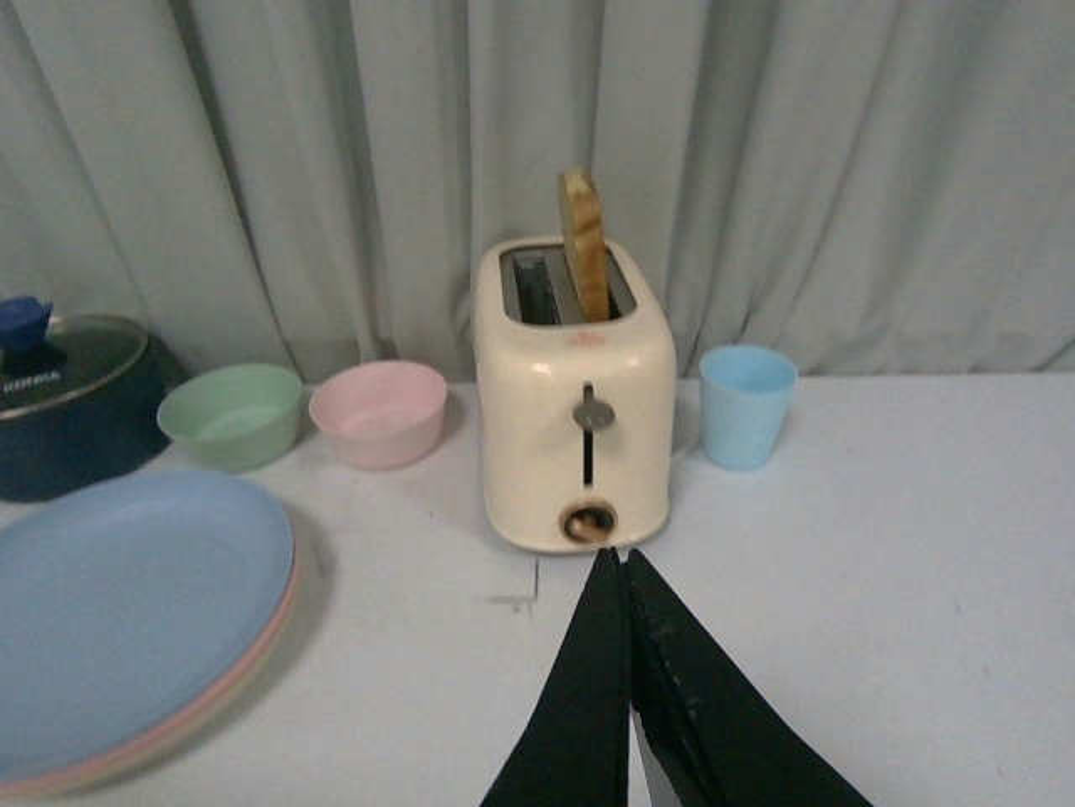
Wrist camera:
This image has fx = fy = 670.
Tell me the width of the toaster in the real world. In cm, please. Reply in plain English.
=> For the toaster, the width is 12.8 cm.
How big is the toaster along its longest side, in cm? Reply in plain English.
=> Measured end to end, the toaster is approximately 19.4 cm.
